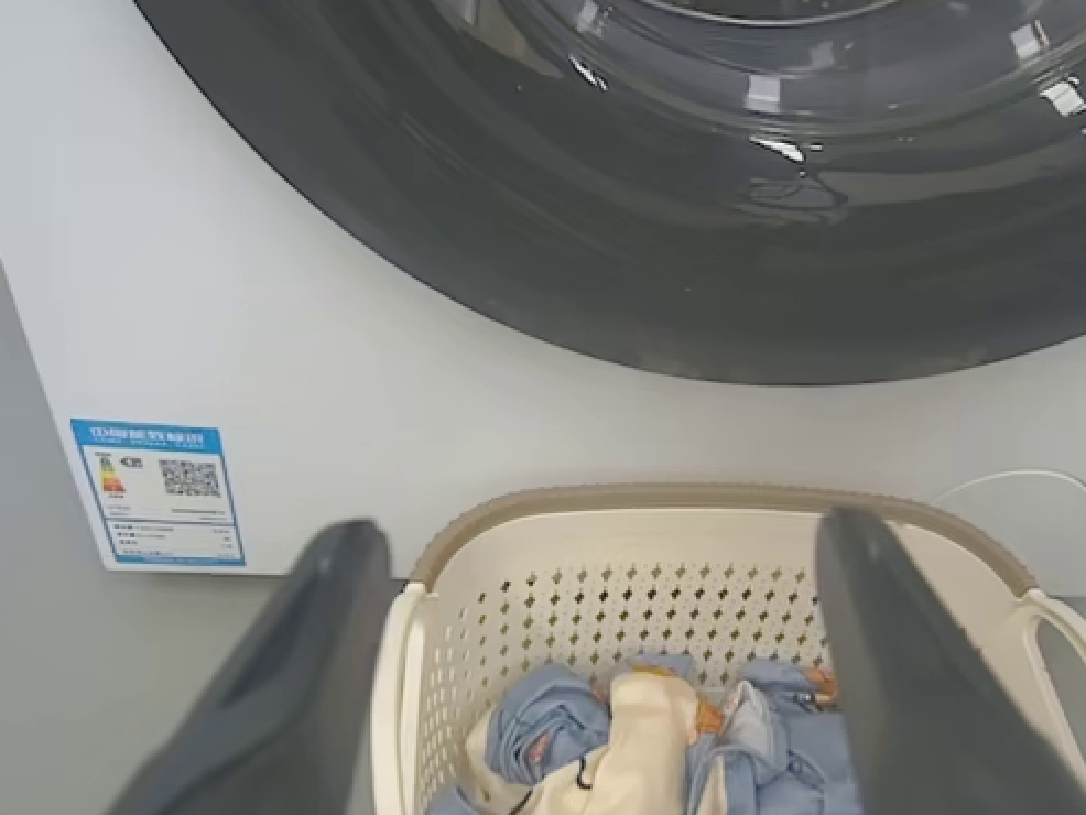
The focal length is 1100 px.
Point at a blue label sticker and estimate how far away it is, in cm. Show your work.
Pixel: (159, 481)
Endpoints: (91, 493), (232, 493)
Size in pixels = 232 − 91 = 141 px
Real size ≈ 6.7 cm
Distance = focal length × real size ÷ size in pixels = 1100 × 6.7 ÷ 141 = 52.3 cm
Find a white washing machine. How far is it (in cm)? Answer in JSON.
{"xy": [728, 29], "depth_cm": 41.7}
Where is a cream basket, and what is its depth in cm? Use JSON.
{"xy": [580, 573], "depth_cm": 52.5}
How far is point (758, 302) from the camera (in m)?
0.414
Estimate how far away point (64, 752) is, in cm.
50.7
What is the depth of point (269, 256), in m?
0.431
